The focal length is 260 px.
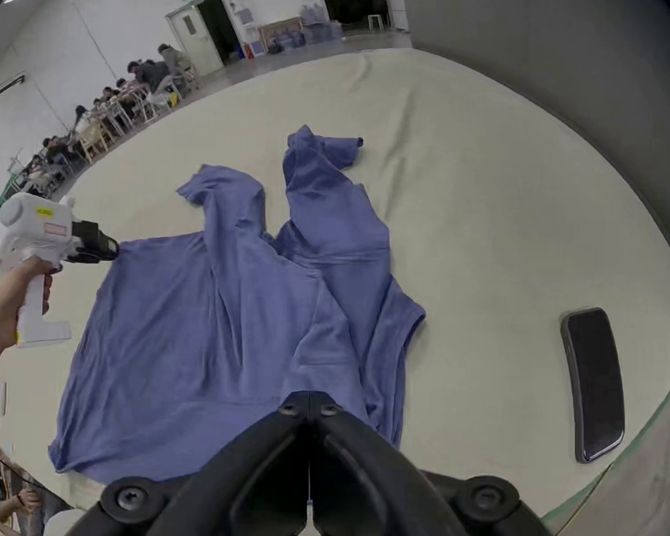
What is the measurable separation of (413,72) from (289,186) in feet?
2.08

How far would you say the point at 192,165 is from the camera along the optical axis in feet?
1.59

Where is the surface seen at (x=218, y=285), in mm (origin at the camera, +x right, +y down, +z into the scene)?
(-131, 19, 267)

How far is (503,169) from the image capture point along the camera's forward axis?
0.32 metres

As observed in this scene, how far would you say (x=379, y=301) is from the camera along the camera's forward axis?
23.5 centimetres

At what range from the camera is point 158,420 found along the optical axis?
189 millimetres

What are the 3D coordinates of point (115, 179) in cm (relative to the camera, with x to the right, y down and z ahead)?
(-73.6, -32.0, 61.9)

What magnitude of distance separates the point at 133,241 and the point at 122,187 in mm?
383

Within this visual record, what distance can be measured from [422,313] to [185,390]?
243 millimetres

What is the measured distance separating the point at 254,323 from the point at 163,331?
0.425 ft

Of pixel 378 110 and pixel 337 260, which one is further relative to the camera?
pixel 378 110

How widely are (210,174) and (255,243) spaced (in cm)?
23.1

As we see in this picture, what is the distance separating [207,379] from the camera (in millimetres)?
212

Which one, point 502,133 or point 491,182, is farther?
point 502,133

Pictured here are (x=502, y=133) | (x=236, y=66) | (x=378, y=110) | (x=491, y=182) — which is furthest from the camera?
(x=236, y=66)

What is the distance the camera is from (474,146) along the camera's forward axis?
0.36 m

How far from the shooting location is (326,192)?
12.88 inches

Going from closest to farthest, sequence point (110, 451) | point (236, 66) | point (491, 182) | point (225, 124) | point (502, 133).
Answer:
point (110, 451) < point (491, 182) < point (502, 133) < point (225, 124) < point (236, 66)

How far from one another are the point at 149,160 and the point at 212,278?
636 millimetres

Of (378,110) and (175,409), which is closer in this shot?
(175,409)

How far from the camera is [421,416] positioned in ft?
0.59

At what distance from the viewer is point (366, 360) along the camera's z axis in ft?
0.69

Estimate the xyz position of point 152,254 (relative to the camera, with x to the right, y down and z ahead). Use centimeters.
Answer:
(-28.4, -2.4, 33.1)
